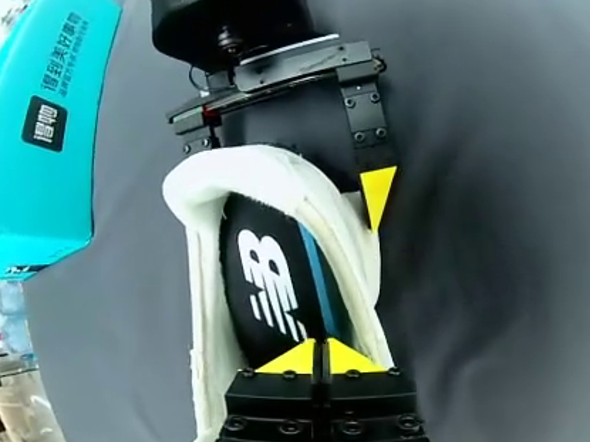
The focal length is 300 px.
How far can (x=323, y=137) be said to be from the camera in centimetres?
20.4

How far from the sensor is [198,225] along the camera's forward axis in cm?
12.3

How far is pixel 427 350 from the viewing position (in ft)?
0.55

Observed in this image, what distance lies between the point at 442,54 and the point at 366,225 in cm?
14.8

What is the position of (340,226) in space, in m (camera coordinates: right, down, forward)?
(0.018, 0.002, 0.117)

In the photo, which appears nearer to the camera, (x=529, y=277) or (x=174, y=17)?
(x=174, y=17)

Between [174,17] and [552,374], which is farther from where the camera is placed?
[552,374]

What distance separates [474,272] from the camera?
163 mm

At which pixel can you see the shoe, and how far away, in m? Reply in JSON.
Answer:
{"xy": [201, 306], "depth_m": 0.126}

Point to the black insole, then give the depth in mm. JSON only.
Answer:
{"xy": [266, 293], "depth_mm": 122}

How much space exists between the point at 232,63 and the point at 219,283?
123mm

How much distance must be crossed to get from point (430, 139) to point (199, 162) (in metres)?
0.15

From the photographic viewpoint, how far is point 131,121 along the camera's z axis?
0.912 feet

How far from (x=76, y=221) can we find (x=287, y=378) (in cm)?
29.7

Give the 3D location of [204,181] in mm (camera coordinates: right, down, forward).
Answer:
(-34, -15, 108)

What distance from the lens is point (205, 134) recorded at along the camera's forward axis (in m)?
0.18

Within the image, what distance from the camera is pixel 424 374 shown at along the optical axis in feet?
0.54

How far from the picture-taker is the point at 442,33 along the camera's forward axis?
18.3 centimetres
